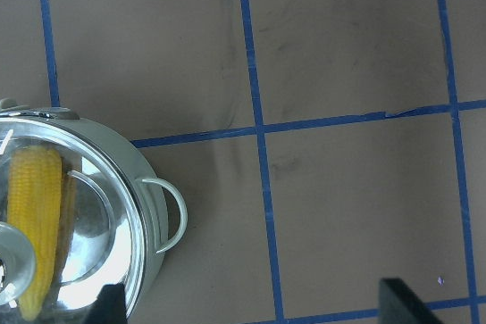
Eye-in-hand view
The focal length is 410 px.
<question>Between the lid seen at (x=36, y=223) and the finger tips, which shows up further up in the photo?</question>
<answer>the lid seen at (x=36, y=223)</answer>
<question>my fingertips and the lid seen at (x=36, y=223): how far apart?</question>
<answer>around 32.2cm</answer>
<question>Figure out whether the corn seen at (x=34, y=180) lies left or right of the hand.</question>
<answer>left</answer>
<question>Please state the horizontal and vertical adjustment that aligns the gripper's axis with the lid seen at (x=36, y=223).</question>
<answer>left: 19.5cm and down: 5.2cm</answer>
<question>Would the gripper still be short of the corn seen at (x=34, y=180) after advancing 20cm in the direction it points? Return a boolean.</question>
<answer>true</answer>
